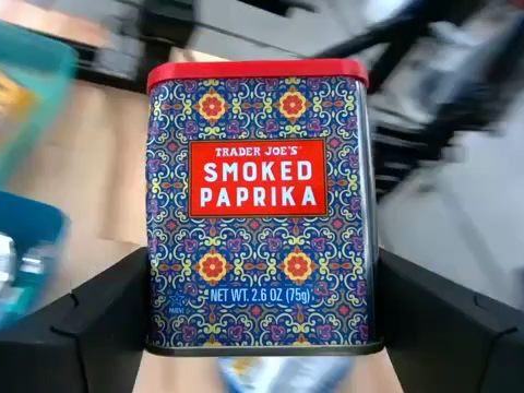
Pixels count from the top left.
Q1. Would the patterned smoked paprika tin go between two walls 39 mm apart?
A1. No

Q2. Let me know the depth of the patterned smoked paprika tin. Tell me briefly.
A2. Its depth is about 92 mm.

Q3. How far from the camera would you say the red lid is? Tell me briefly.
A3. I'd say 94 mm.

